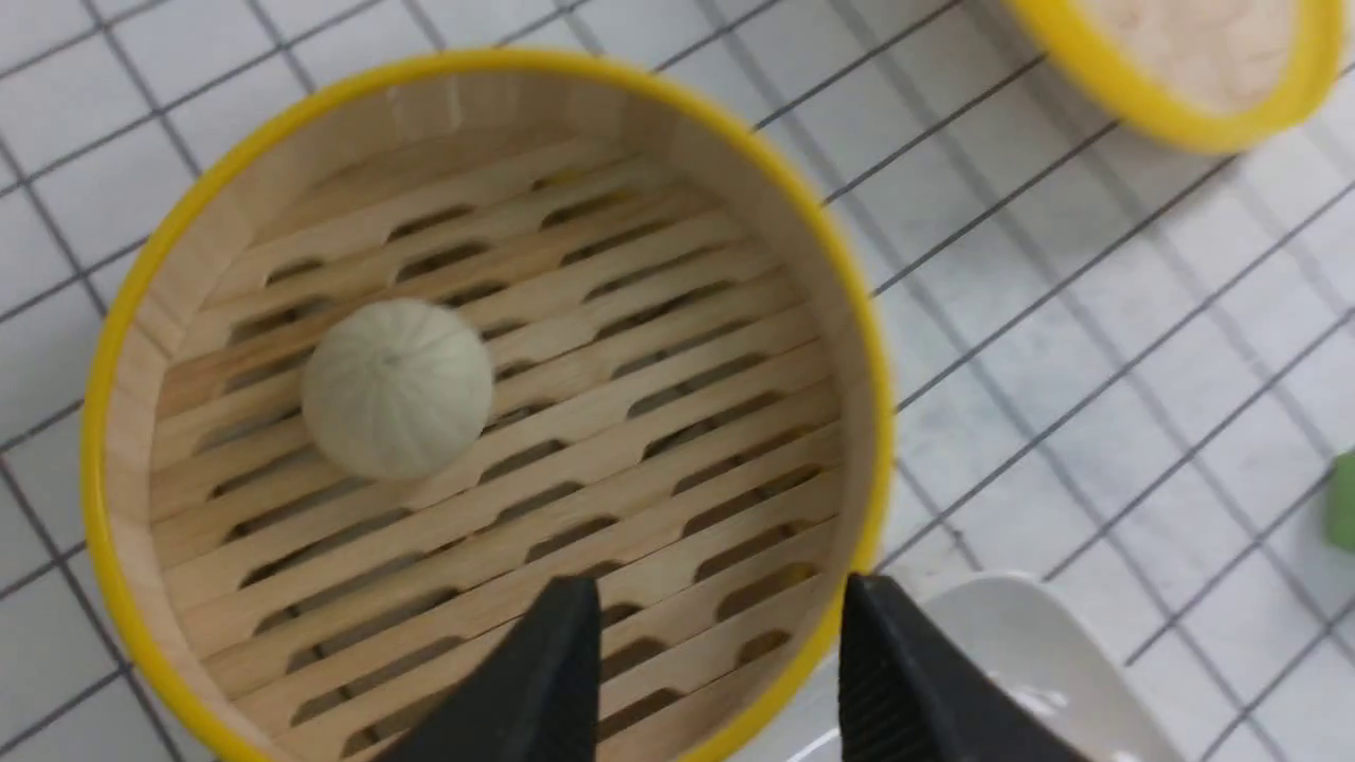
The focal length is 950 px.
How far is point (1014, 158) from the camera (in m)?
0.393
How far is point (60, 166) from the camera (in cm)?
34.1
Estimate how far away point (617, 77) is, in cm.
28.5
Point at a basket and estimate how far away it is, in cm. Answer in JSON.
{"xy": [520, 186], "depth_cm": 31.8}
